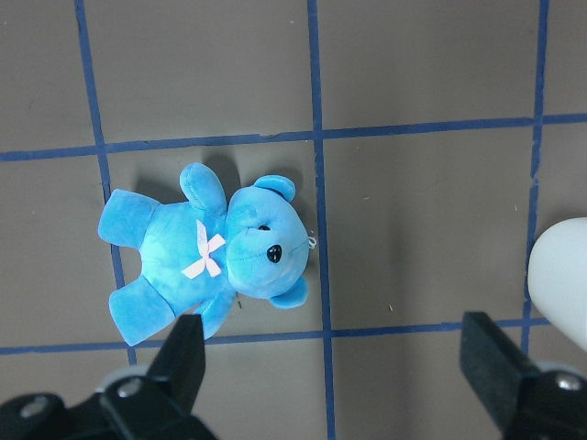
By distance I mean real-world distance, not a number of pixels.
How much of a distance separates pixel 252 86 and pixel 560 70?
1.089 ft

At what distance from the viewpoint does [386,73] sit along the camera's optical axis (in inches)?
17.85

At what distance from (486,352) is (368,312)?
368 millimetres

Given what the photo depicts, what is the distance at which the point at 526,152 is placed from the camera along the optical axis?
46.7cm

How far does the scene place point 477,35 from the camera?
0.45 m

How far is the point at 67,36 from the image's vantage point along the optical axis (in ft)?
1.47

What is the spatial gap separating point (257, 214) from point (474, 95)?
0.27 meters

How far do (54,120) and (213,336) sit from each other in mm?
297

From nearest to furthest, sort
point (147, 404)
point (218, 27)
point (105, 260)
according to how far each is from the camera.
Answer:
point (147, 404)
point (218, 27)
point (105, 260)

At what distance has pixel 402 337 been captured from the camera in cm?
49.3

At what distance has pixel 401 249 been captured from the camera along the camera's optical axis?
0.48m

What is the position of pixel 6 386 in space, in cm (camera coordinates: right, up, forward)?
(-34.5, -19.9, 50.1)

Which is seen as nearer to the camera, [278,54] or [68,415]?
[68,415]

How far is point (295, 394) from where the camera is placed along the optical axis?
0.50 metres

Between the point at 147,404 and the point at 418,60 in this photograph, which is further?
the point at 418,60

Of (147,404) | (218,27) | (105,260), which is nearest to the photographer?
(147,404)

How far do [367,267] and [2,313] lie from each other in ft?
1.39

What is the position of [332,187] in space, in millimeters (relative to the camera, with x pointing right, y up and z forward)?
(39, 35, 470)

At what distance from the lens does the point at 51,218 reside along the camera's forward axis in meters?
0.47

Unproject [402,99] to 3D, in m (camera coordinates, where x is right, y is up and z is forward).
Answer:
(0.113, 0.129, 0.457)

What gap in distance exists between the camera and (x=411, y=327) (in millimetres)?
492

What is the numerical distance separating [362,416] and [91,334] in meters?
0.33

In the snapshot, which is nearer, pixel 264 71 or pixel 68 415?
pixel 68 415
